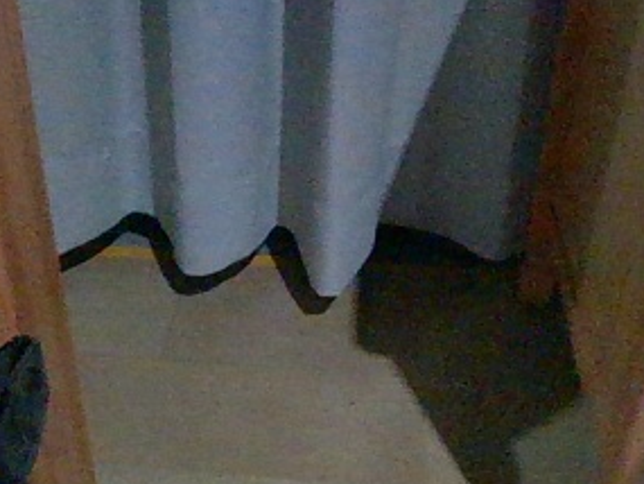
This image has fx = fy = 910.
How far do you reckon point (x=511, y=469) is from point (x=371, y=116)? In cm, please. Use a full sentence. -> The direct distance between point (x=511, y=469) and point (x=371, y=116) works out to 31.9 cm.
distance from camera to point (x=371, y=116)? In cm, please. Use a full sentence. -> The distance from the camera to point (x=371, y=116) comes out to 79.1 cm.
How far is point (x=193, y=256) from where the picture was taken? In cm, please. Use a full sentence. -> The distance between the lens and point (x=193, y=256) is 89.8 cm.
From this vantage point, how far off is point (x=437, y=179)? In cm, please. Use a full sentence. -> As far as I can tell, point (x=437, y=179) is 92.1 cm from the camera.
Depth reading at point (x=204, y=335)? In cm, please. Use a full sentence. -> In this image, the depth of point (x=204, y=335) is roughly 88.1 cm.
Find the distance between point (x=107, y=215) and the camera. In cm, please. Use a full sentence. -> Along the camera's viewing axis, point (x=107, y=215) is 88.9 cm out.
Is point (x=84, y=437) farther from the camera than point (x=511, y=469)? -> No.
